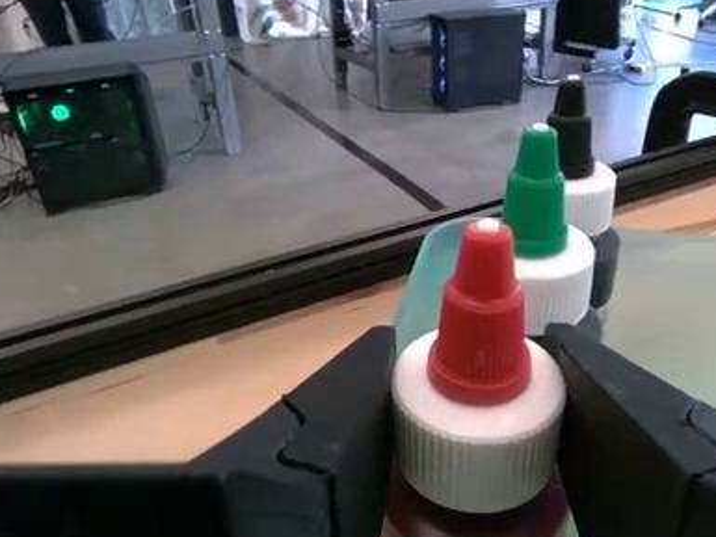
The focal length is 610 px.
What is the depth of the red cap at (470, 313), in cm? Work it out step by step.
Real size: about 1.1 cm
Opposite edges: (441, 313), (523, 313)
Apparent size = 523 - 441 = 82 px
Depth = focal length * real size / apparent size = 610 * 1.1 / 82 = 8.2 cm
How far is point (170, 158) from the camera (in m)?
2.745
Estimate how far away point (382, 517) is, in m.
0.090
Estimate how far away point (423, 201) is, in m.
2.299
